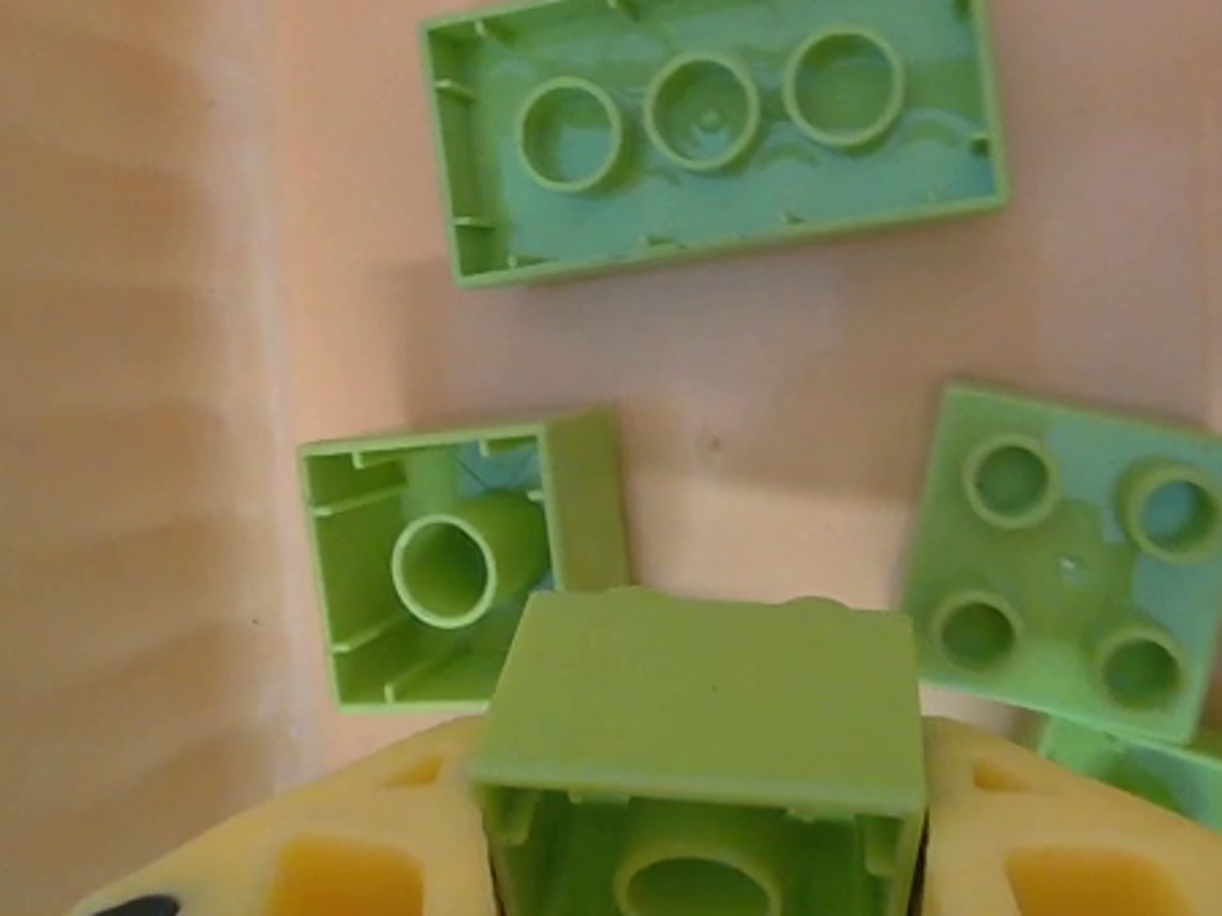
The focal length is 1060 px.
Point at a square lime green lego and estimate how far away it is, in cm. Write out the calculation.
Pixel: (697, 795)
Edge pixels: (483, 813), (922, 813)
Span in pixels = 922 - 483 = 439 px
Real span: about 3.0 cm
Distance from the camera = focal length * real span / span in pixels = 1060 * 3.0 / 439 = 7.2 cm
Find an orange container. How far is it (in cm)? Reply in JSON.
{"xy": [117, 144], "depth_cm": 13.8}
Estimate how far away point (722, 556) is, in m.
0.135
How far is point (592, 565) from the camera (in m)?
0.125
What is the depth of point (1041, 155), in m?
0.122
